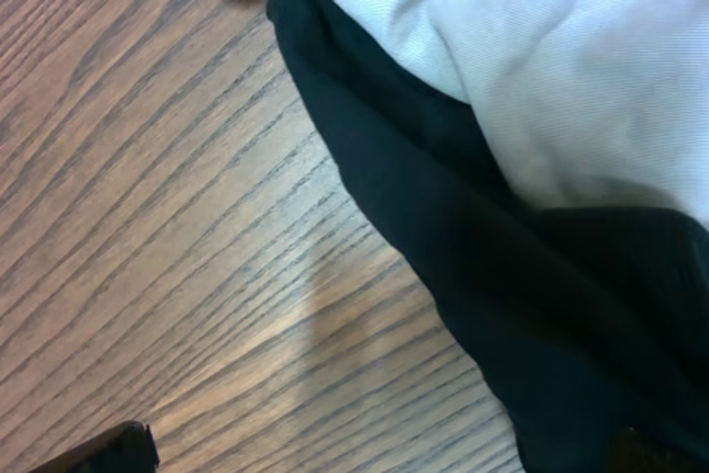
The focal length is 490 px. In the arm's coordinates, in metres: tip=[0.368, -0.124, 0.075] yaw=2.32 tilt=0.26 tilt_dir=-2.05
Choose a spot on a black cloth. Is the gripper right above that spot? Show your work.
Black cloth: at (546, 322)
Spot straight below the gripper: (401, 326)
Offset right in the image ~ 0.040 m
Offset up in the image ~ 0.016 m
Image right, in the arm's axes = (cos(yaw), sin(yaw)) = (cos(2.32), sin(2.32)) = (-0.681, 0.732)
Image up, in the arm's axes = (-sin(yaw), cos(yaw)) = (-0.732, -0.681)
Move = offset right * image right + offset up * image up = 0.040 * (-0.681, 0.732) + 0.016 * (-0.732, -0.681) = (-0.039, 0.018) m
New position = tip + move = (0.368, -0.124) + (-0.039, 0.018) = (0.329, -0.106) m
Length of the move = sqrt((-0.039)**2 + 0.018**2) = 0.043 m
Lined up (within 0.02 m)? 0.043 >= 0.02, so no
